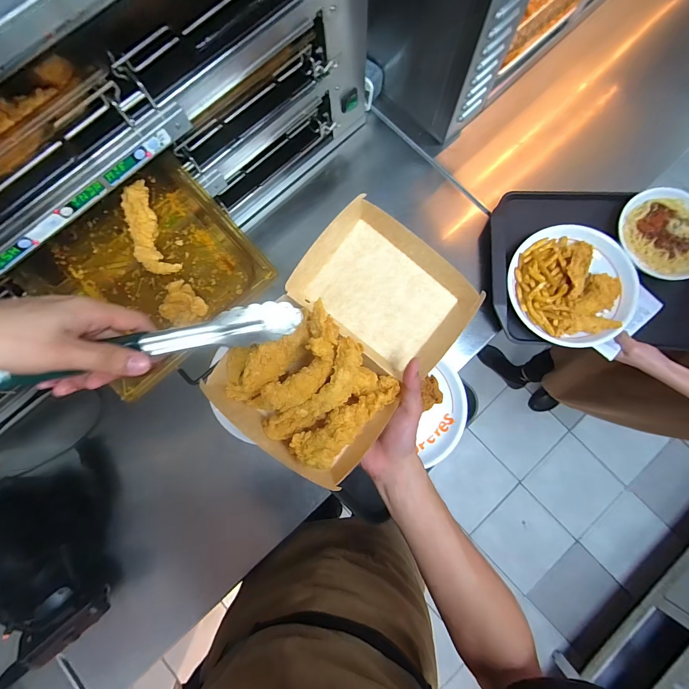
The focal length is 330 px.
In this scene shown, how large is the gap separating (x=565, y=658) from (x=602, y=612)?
0.23 m

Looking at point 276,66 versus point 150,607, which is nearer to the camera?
point 276,66

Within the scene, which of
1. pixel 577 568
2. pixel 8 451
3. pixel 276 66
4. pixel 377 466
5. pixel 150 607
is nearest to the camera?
pixel 377 466

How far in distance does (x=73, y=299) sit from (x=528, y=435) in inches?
59.80

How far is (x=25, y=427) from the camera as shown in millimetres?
651

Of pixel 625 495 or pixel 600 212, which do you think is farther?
pixel 625 495

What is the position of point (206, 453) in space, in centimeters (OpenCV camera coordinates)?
(-26.5, 20.9, 64.2)

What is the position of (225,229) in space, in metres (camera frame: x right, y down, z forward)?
(-0.165, -0.160, 0.462)

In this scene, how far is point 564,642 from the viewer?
1.22m

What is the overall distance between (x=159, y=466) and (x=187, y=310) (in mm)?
352

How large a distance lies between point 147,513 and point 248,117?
27.51 inches

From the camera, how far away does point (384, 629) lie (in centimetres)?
43.4

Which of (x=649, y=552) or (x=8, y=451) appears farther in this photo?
(x=649, y=552)

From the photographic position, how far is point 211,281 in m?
0.49

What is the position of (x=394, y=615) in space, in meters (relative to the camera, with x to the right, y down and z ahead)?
(0.070, 0.377, 0.463)

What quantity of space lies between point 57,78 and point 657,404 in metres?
1.07

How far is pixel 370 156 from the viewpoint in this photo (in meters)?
0.77

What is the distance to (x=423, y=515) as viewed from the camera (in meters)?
0.35

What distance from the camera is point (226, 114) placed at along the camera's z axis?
1.623 feet

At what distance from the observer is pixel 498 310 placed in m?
0.60

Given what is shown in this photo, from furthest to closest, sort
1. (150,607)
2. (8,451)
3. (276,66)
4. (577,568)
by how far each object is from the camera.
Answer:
(577,568) > (8,451) > (150,607) > (276,66)

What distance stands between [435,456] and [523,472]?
3.288 ft

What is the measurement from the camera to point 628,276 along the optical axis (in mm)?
584
